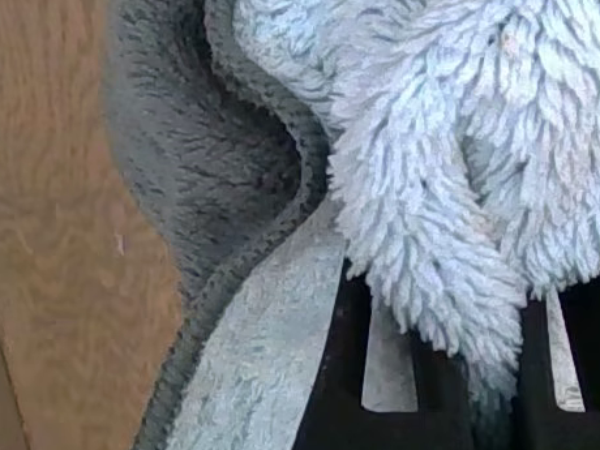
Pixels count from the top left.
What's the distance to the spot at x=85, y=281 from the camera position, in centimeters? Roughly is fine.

I'd estimate 54 centimeters.

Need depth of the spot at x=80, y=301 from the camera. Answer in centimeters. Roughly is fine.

That's 55 centimeters.

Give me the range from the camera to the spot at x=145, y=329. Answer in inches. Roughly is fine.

22 inches.

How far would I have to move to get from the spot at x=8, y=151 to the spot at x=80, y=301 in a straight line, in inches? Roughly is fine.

About 4 inches.

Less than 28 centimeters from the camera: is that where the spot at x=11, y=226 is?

No

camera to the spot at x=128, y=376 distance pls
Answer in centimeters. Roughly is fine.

57 centimeters from the camera.

